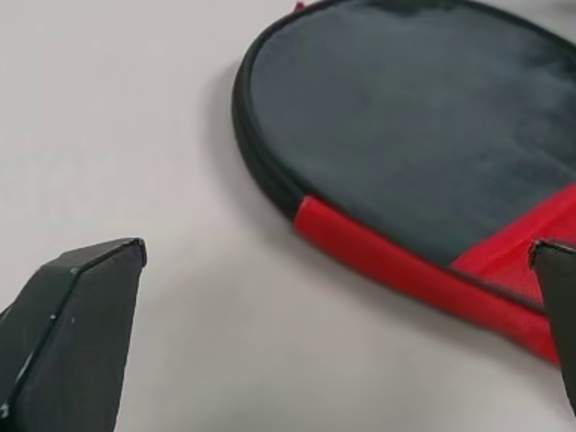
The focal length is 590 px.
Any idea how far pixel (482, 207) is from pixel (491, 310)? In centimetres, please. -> 4.9 cm
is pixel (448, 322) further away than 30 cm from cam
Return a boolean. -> false
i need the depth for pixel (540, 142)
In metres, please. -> 0.247 m
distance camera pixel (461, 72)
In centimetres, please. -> 27.3 cm
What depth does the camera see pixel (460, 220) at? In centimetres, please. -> 20.9 cm
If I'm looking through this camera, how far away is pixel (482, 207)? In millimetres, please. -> 216 mm
